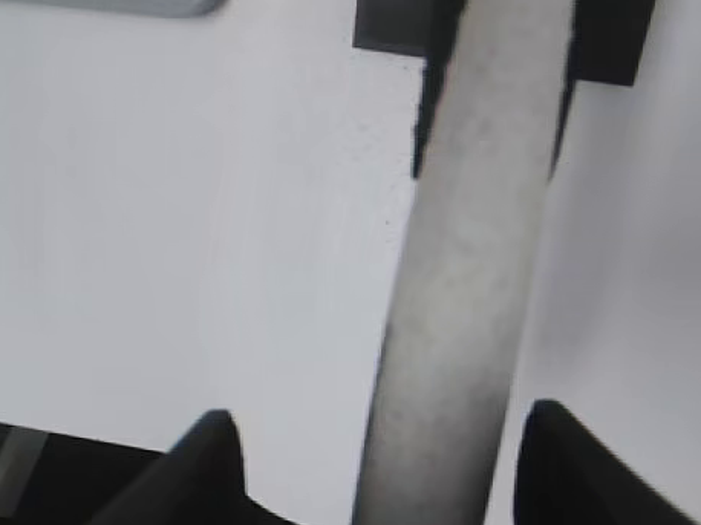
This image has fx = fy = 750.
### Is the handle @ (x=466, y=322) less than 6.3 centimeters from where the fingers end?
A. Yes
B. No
A

